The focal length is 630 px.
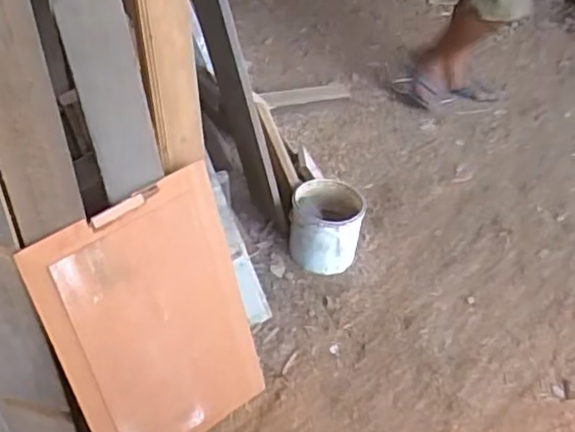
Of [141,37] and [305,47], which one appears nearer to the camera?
[141,37]

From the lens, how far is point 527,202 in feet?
6.47

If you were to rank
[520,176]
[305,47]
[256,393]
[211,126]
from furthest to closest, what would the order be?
[305,47] > [520,176] > [211,126] > [256,393]

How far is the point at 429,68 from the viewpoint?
2318 millimetres

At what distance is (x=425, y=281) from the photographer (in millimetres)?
1714

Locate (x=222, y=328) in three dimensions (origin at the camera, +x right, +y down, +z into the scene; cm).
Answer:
(-13.5, 22.7, 130.8)

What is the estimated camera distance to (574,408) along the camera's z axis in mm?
1486

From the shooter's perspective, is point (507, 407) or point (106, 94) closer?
point (106, 94)

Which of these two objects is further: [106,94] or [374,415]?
[374,415]

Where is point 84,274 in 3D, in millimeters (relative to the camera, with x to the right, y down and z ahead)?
(-342, 99, 1043)

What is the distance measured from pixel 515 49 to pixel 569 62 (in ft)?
0.66

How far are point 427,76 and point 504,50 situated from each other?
0.49 metres

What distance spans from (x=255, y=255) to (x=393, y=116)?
87.0 centimetres

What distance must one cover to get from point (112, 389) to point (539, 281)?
1.13 metres

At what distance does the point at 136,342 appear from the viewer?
114.9cm

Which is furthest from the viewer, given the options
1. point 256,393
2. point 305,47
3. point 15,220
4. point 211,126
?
point 305,47

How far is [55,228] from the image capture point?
1.00m

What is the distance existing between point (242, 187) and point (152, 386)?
0.93 meters

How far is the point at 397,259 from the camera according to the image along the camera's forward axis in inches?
69.42

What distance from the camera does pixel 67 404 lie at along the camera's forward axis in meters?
1.17

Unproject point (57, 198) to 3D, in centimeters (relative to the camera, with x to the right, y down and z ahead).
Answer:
(-37.1, -2.7, 98.2)

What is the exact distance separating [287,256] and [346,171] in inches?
17.20

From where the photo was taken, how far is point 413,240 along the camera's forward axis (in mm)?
1824
